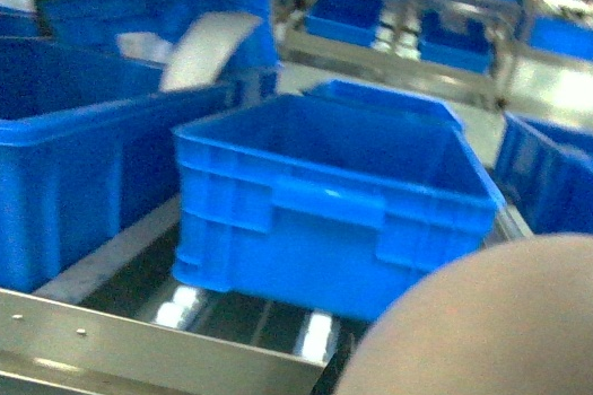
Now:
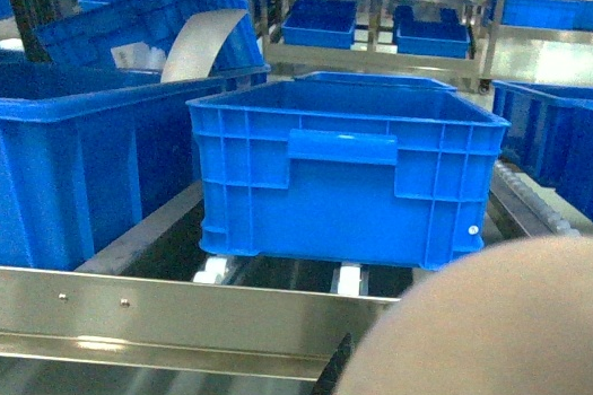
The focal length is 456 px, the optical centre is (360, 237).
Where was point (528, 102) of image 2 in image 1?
[535, 146]
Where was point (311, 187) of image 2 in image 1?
[291, 234]
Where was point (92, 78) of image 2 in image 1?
[94, 63]
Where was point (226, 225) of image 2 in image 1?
[201, 258]
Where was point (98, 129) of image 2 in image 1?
[79, 145]
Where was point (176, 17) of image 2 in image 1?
[188, 12]
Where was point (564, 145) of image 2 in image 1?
[564, 200]
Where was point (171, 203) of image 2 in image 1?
[151, 217]
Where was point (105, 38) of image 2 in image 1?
[115, 23]
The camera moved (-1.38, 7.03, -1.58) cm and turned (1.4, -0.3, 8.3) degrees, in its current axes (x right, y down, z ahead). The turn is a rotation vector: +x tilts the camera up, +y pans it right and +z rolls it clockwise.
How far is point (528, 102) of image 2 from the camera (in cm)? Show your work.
Match in image 1: (535, 146)
Lens distortion: small
Corrected for the turn = (535, 146) rotated by (-1.4, 0.3, -8.3) degrees = (523, 133)
Parallax in y = 133 - 102 = 31 px
Pixels from centre = 133 - 237 = -104 px
Depth = (focal length * move down - pixels from centre * move ahead) / parallax = (456 * 7.03 - (-104) * (-1.58)) / 31 = (3205.68 - 164.32) / 31 = 3041.36 / 31 = 98.1 cm
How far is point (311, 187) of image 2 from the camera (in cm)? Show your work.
Match in image 1: (291, 234)
Lens distortion: small
Corrected for the turn = (291, 234) rotated by (-1.4, 0.3, -8.3) degrees = (294, 255)
Parallax in y = 255 - 187 = 68 px
Pixels from centre = 255 - 237 = 18 px
Depth = (focal length * move down - pixels from centre * move ahead) / parallax = (456 * 7.03 - 18 * (-1.58)) / 68 = (3205.68 - (-28.44)) / 68 = 3234.12 / 68 = 47.6 cm
